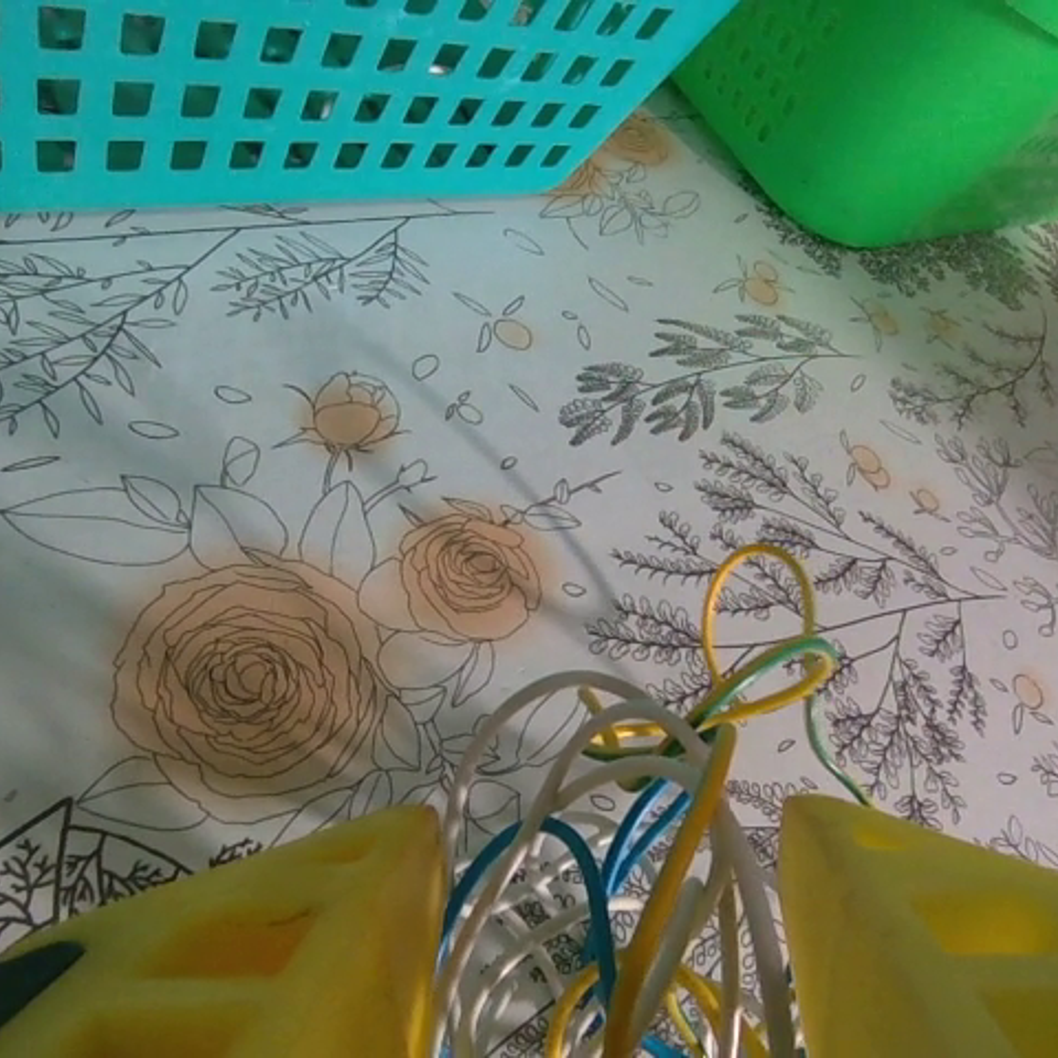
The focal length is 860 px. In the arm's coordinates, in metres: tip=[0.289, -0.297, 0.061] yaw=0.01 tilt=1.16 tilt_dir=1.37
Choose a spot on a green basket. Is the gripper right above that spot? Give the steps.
Green basket: at (900, 120)
Spot straight below the gripper: (502, 921)
Gap right in the image ≈ 0.082 m
Gap up in the image ≈ 0.198 m
Image right, in the arm's axes = (cos(yaw), sin(yaw)) = (cos(0.01), sin(0.01)) = (1.000, 0.010)
Image up, in the arm's axes = (-sin(yaw), cos(yaw)) = (-0.010, 1.000)
Move = gap right × image right + gap up × image up = 0.082 × (1.000, 0.010) + 0.198 × (-0.010, 1.000) = (0.080, 0.199) m
New position = tip + move = (0.289, -0.297) + (0.080, 0.199) = (0.369, -0.098) m
Distance to move = √(0.080² + 0.199²) = 0.214 m
Lined up (within 0.02 m)? 0.214 ≥ 0.02, so no
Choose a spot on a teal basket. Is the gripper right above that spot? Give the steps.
Teal basket: at (23, 104)
Spot straight below the gripper: (502, 921)
Gap right in the image ≈ -0.094 m
Gap up in the image ≈ 0.099 m
Image right, in the arm's axes = (cos(yaw), sin(yaw)) = (cos(0.01), sin(0.01)) = (1.000, 0.010)
Image up, in the arm's axes = (-sin(yaw), cos(yaw)) = (-0.010, 1.000)
Move = gap right × image right + gap up × image up = -0.094 × (1.000, 0.010) + 0.099 × (-0.010, 1.000) = (-0.095, 0.098) m
New position = tip + move = (0.289, -0.297) + (-0.095, 0.098) = (0.194, -0.199) m
Distance to move = √((-0.095)² + 0.098²) = 0.136 m
Lined up (within 0.02 m)? 0.136 ≥ 0.02, so no
